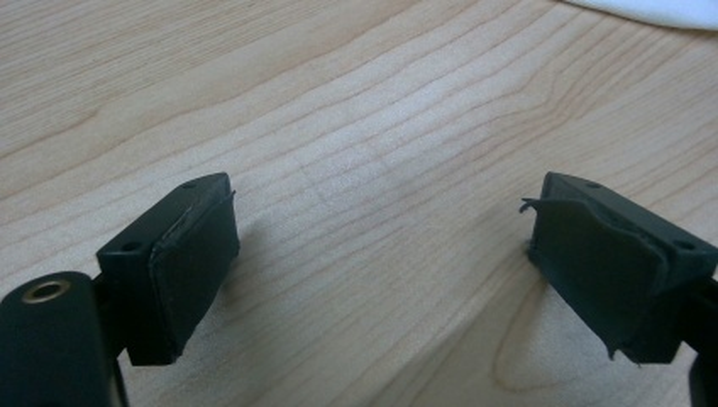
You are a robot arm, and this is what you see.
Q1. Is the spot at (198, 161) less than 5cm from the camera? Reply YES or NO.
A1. NO.

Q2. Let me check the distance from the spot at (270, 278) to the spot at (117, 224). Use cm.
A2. Estimated: 4.7cm.

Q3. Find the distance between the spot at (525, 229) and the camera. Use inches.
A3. The camera is 4.1in from the spot at (525, 229).

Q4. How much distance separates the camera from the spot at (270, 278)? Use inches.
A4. Somewhere near 3.8in.

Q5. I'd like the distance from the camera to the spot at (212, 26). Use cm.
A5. It's roughly 13.5cm from the lens.

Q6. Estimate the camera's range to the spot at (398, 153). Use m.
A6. Close to 0.113m.

